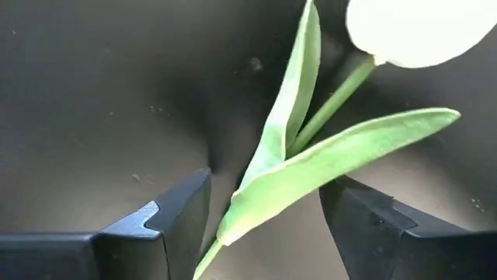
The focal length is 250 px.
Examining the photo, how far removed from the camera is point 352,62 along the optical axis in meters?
0.088

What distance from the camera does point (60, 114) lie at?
112mm

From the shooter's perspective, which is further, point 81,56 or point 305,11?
point 81,56

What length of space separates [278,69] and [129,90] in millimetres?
62

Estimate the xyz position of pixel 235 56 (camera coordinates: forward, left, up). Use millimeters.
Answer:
(92, 4, 29)

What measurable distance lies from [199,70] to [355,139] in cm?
6.0

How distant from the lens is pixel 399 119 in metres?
0.067

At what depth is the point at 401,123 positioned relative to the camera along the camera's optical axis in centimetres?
6.7

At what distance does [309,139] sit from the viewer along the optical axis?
0.094 meters

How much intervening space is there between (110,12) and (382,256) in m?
0.116

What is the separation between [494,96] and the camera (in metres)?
0.088

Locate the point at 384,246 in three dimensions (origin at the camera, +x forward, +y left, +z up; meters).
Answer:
(0.064, -0.036, -0.028)

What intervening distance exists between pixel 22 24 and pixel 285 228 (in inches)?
5.47

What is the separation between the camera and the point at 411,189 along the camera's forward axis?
4.25 inches

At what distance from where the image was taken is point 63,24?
9.4cm

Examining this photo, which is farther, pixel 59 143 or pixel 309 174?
pixel 59 143

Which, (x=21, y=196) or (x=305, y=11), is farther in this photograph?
(x=21, y=196)

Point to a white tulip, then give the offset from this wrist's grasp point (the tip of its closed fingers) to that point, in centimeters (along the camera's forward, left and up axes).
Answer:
[411,28], offset (-4.3, -3.3, 4.7)
